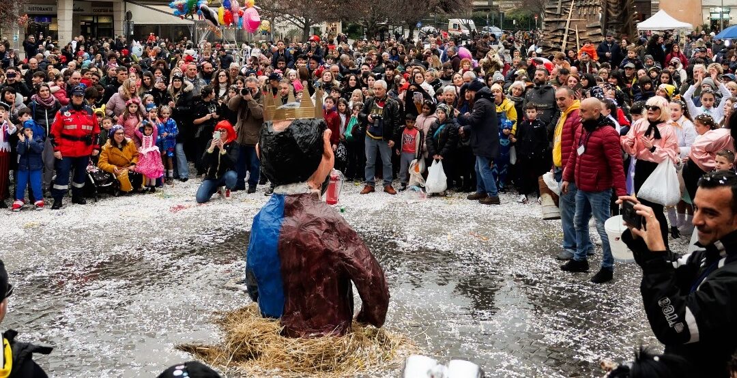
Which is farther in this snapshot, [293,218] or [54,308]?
[54,308]

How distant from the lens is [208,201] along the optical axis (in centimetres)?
1089

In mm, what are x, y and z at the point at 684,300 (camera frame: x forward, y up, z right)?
(2879, -416, 1179)

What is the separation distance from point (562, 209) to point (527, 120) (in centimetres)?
301

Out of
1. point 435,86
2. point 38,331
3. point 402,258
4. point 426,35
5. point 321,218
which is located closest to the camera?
point 321,218

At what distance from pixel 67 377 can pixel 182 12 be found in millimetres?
20195

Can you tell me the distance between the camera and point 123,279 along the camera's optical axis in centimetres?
736

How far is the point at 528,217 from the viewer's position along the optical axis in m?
9.87

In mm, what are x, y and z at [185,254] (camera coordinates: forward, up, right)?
(8203, -692, -1940)

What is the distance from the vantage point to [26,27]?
3506 centimetres

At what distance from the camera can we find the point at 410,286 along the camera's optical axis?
709 centimetres

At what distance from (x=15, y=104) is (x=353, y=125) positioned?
506cm

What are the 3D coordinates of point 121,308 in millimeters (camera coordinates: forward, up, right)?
(6488, -1007, -2073)

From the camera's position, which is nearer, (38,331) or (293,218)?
(293,218)

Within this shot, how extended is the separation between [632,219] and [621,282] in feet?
14.3

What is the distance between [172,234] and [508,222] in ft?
13.5

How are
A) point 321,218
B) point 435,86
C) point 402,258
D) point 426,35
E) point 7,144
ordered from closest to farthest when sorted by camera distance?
point 321,218
point 402,258
point 7,144
point 435,86
point 426,35

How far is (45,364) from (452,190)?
7413 millimetres

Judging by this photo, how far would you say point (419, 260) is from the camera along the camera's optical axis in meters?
7.98

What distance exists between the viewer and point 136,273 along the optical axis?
754 cm

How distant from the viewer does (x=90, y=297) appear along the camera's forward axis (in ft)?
22.4

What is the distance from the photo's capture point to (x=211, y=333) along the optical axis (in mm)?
5887

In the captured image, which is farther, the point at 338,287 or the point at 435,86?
the point at 435,86
